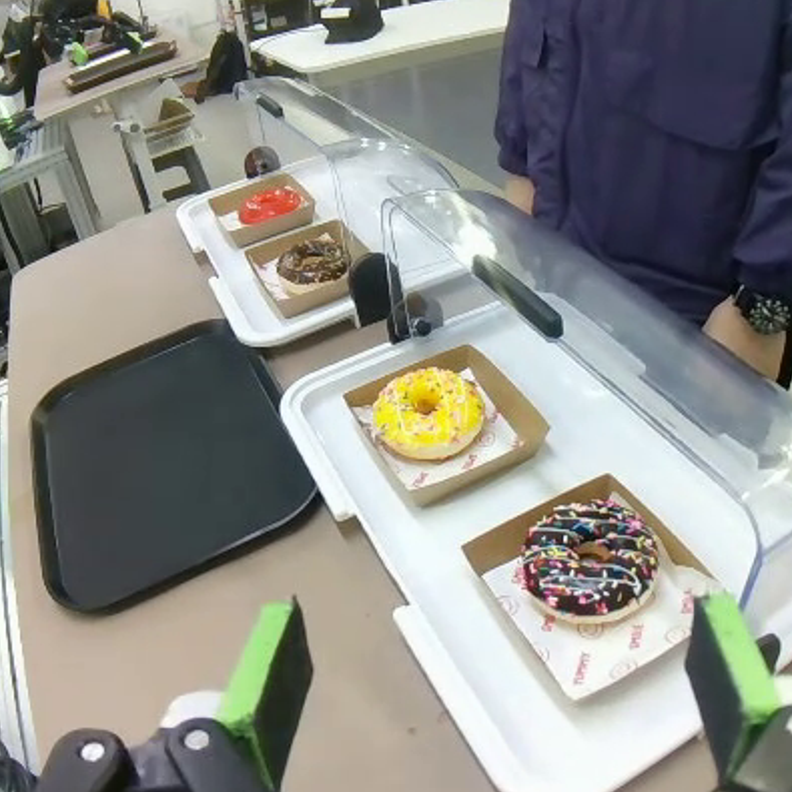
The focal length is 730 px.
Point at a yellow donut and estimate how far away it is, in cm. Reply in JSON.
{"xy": [426, 410], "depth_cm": 59.6}
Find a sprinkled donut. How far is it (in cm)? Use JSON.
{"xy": [592, 564], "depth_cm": 45.1}
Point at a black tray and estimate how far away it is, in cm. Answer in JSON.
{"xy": [169, 466], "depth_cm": 63.0}
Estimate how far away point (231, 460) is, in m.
0.623
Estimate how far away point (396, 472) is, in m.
0.561
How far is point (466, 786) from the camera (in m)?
0.394
